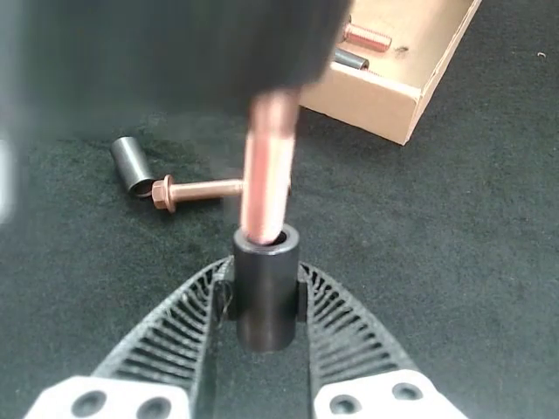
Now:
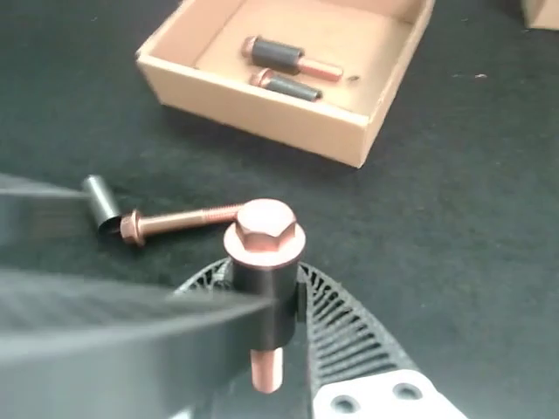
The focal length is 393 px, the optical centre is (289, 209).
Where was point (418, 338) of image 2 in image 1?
[458, 328]
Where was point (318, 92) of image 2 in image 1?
[364, 61]
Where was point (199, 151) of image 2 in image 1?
[234, 118]
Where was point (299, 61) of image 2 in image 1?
[345, 27]
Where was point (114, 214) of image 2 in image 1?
[145, 177]
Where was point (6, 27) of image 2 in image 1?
out of view
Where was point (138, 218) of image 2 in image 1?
[170, 183]
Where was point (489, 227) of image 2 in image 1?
[541, 217]
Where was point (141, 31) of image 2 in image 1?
out of view
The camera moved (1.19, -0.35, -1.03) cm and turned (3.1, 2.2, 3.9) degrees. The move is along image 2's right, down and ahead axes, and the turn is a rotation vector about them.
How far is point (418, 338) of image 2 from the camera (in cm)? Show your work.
Same point in image 1: (458, 328)
Lens distortion: small
Without the rotation = (458, 328) rotated by (-3.1, -2.2, -3.9) degrees = (451, 338)
Disparity in x = 451 - 418 = 33 px
Pixels from centre = 451 - 289 = 162 px
Depth = (focal length · move right - pixels from centre · move ahead) / disparity = (393 · 1.19 - 162 · (-1.03)) / 33 = (467.67 - (-166.86)) / 33 = 634.53 / 33 = 19.2 cm
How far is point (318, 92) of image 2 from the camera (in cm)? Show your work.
Same point in image 1: (364, 61)
Lens distortion: small
Without the rotation = (364, 61) rotated by (-3.1, -2.2, -3.9) degrees = (338, 82)
Disparity in x = 338 - 318 = 20 px
Pixels from centre = 338 - 289 = 49 px
Depth = (focal length · move right - pixels from centre · move ahead) / disparity = (393 · 1.19 - 49 · (-1.03)) / 20 = (467.67 - (-50.47)) / 20 = 518.14 / 20 = 25.9 cm
